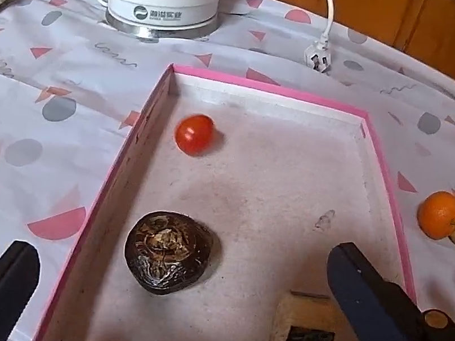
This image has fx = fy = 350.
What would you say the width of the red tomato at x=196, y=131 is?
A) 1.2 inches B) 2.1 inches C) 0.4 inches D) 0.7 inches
A
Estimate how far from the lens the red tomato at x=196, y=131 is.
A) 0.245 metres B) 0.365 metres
A
